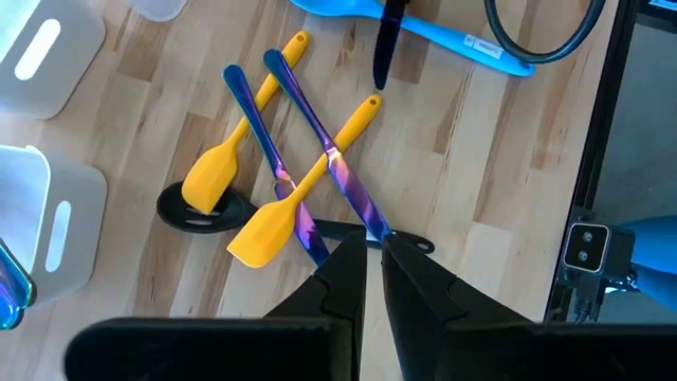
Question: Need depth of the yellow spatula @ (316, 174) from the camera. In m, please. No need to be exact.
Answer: 0.33 meters

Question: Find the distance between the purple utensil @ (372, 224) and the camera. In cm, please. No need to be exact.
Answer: 32 centimeters

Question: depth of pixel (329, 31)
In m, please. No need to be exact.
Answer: 0.35 meters

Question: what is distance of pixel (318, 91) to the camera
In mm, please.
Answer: 350 millimeters

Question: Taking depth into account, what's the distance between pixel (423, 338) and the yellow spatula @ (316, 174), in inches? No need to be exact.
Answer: 11 inches

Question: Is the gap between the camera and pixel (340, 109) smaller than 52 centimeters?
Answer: yes

